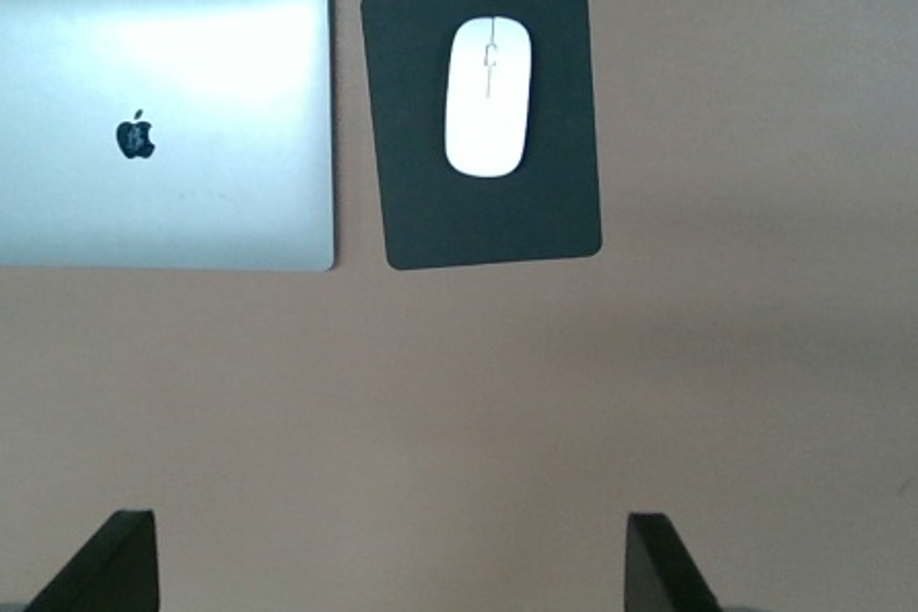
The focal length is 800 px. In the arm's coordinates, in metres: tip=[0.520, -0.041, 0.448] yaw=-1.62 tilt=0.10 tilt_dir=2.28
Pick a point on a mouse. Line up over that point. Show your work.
Mouse: at (486, 110)
Where the gripper would land: (469, 241)
Error right in the picture ≈ 0.014 m
Error up in the picture ≈ 0.099 m
Picture right, in the arm's axes = (cos(yaw), sin(yaw)) = (cos(-1.62), sin(-1.62)) = (-0.049, -0.999)
Picture up, in the arm's axes = (-sin(yaw), cos(yaw)) = (0.999, -0.049)
Move = error right × picture right + error up × picture up = 0.014 × (-0.049, -0.999) + 0.099 × (0.999, -0.049) = (0.098, -0.019) m
New position = tip + move = (0.520, -0.041) + (0.098, -0.019) = (0.618, -0.060) m
Distance to move = √(0.098² + (-0.019)²) = 0.100 m
Already lined up (within 0.02 m)? 0.100 ≥ 0.02, so no
